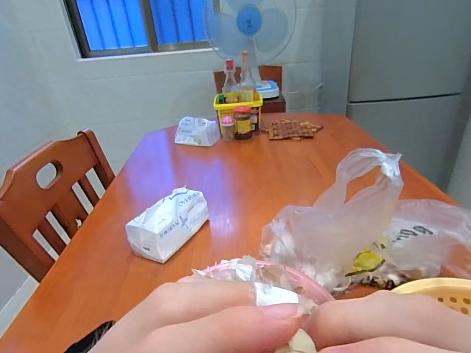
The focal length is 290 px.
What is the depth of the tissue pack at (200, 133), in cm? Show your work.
Endpoints: (176, 130), (220, 134)
Physical size: about 16.5 cm
Size in pixels = sqrt((220 - 176)^2 + (134 - 130)^2) = 44 px
Depth = focal length * physical size / size in pixels = 290 * 16.5 / 44 = 108.8 cm
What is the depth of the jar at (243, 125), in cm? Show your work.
Endpoints: (242, 106), (243, 139)
Physical size: about 12.6 cm
Size in pixels = sqrt((243 - 242)^2 + (139 - 106)^2) = 33 px
Depth = focal length * physical size / size in pixels = 290 * 12.6 / 33 = 110.7 cm
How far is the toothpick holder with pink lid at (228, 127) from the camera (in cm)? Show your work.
Endpoints: (226, 115), (229, 141)
Physical size: about 9.8 cm
Size in pixels = sqrt((229 - 226)^2 + (141 - 115)^2) = 26 px
Depth = focal length * physical size / size in pixels = 290 * 9.8 / 26 = 109.3 cm
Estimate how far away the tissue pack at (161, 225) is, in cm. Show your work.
Endpoints: (133, 251), (205, 198)
Physical size: about 18.5 cm
Size in pixels = sqrt((205 - 133)^2 + (251 - 198)^2) = 89 px
Depth = focal length * physical size / size in pixels = 290 * 18.5 / 89 = 60.3 cm
